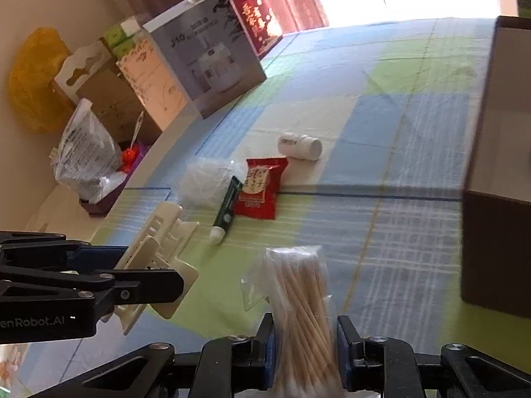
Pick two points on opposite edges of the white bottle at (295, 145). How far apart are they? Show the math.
True size ≈ 5.1 cm
Endpoints: (277, 143), (321, 150)
Size in pixels = √((321 − 277)² + (150 − 143)²) = 45 px
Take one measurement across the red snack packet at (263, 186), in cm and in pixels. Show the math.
True size ≈ 3.6 cm
Endpoints: (244, 182), (278, 190)
Size in pixels = √((278 − 244)² + (190 − 182)²) = 35 px
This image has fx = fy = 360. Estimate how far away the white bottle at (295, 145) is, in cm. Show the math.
Distance from the camera = focal length × true size / size in pixels = 360 × 5.1 / 45 = 40.8 cm
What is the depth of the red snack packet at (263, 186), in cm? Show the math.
Distance from the camera = focal length × true size / size in pixels = 360 × 3.6 / 35 = 37.0 cm
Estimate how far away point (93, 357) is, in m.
0.32
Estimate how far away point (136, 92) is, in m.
1.04
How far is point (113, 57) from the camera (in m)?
1.24
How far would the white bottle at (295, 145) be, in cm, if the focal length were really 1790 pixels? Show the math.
Distance from the camera = focal length × true size / size in pixels = 1790 × 5.1 / 45 = 202.9 cm
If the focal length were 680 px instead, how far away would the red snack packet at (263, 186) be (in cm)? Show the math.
Distance from the camera = focal length × true size / size in pixels = 680 × 3.6 / 35 = 69.9 cm
